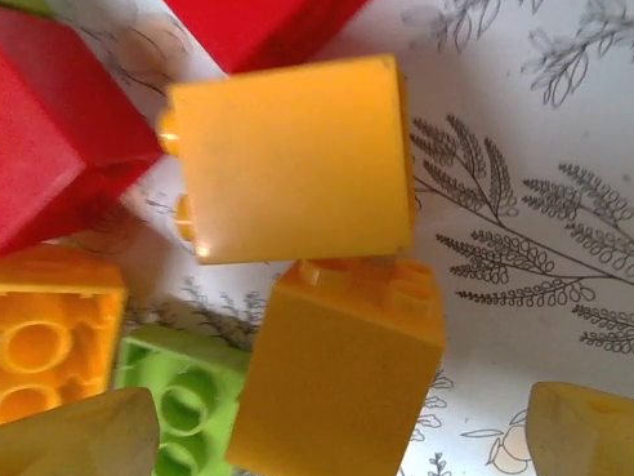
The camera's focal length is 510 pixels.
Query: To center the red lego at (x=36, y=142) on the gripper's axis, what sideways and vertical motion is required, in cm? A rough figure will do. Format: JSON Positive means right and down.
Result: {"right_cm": -6, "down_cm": -5}
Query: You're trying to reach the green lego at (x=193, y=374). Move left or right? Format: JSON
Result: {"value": "left"}
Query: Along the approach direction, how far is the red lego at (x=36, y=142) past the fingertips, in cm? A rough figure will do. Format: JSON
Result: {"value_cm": 2}
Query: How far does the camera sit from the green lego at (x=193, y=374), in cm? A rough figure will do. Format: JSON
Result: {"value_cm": 12}
